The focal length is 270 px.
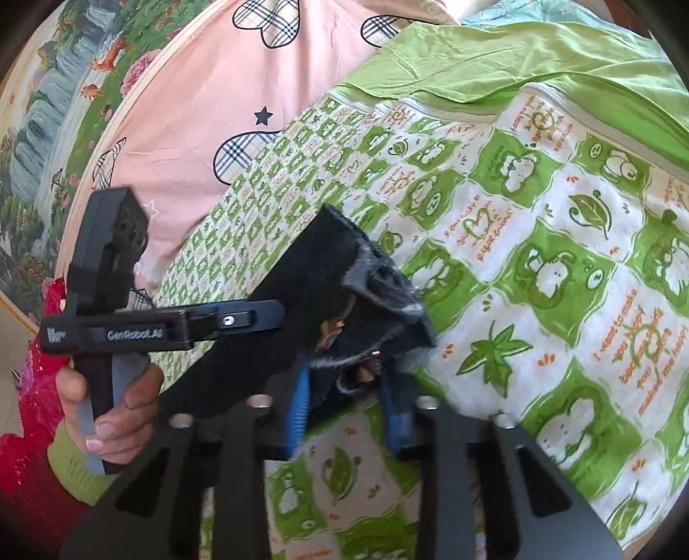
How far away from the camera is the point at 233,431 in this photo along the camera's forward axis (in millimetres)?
65

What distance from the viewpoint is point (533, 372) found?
0.070m

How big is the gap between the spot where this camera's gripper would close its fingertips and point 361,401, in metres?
0.025

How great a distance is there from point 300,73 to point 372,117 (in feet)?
1.038

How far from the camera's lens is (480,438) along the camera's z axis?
0.063m

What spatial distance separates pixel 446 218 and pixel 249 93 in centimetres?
57.8

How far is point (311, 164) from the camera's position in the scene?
364 millimetres

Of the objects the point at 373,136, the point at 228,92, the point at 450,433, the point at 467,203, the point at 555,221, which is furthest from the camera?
the point at 228,92

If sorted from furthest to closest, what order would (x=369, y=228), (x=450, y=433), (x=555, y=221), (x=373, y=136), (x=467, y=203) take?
(x=373, y=136) → (x=369, y=228) → (x=467, y=203) → (x=555, y=221) → (x=450, y=433)

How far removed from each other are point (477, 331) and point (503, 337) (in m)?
0.012

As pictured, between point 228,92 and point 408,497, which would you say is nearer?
point 408,497

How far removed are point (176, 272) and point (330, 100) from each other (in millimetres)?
519

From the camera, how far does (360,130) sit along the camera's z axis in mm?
309

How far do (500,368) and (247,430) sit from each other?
88 mm

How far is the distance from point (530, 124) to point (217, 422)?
0.204 metres

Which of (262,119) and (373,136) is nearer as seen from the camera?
(373,136)

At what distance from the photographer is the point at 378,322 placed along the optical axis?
98 mm

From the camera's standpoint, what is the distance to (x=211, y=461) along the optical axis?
6.5 cm

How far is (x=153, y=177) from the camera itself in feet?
1.576

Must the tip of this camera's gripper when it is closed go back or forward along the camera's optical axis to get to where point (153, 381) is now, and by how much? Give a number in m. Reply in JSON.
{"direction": "forward", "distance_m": 0.033}

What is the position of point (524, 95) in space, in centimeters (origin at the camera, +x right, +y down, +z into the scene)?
(11.3, -11.7, 10.2)

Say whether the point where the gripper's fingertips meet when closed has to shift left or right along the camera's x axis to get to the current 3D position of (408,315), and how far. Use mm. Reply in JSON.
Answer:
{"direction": "right", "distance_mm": 23}

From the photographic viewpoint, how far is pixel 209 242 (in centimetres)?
51.0

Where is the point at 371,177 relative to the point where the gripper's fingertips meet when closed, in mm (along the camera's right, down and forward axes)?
(26, -133, 96)

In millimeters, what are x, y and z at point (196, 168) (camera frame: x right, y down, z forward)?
(-341, -271, 511)

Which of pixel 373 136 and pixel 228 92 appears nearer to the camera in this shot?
pixel 373 136

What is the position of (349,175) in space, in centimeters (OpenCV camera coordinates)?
(0.8, -11.2, 25.8)
